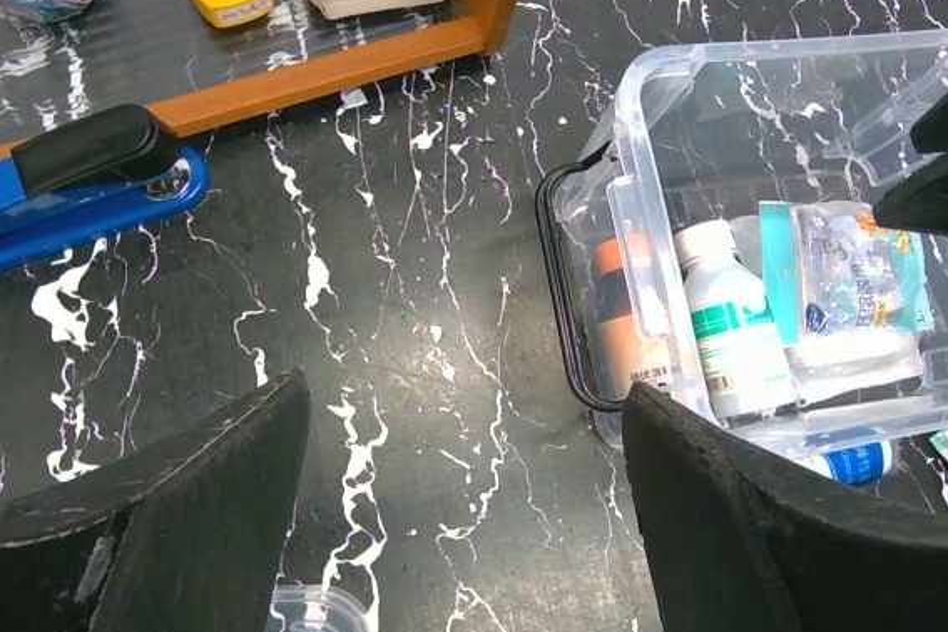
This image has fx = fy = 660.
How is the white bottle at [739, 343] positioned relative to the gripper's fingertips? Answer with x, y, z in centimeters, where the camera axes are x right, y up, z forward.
(13.4, 0.4, 17.0)
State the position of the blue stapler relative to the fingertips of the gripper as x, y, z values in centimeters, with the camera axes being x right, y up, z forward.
(-15.8, 8.3, 14.1)
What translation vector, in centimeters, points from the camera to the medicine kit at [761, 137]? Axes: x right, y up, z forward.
(15.9, 9.6, 35.4)
